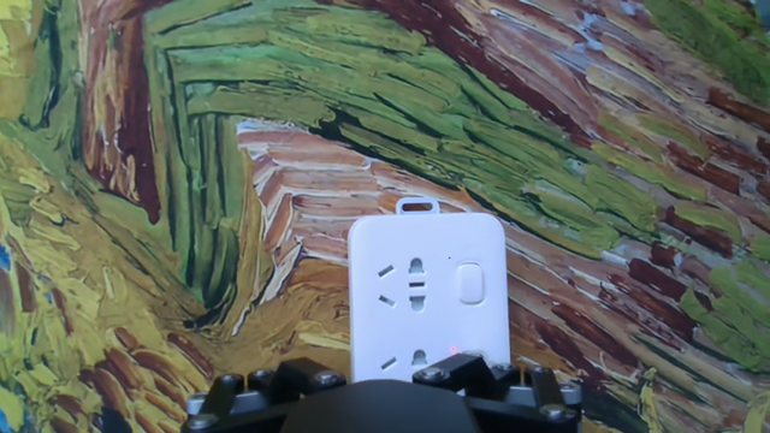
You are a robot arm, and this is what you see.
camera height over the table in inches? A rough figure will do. The camera is at 11 inches.
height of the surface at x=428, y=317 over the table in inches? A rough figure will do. It's 1 inch up.
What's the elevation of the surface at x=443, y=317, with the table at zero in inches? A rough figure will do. Its height is 1 inch.
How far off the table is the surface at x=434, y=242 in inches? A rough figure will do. Its height is 1 inch.
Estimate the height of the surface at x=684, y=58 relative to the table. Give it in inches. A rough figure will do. Its height is 0 inches.
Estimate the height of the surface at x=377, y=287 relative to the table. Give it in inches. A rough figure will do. Its height is 1 inch.
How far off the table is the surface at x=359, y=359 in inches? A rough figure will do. Its height is 1 inch.
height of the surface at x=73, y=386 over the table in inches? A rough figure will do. Its height is 0 inches.
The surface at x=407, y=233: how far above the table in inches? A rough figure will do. Its height is 1 inch.
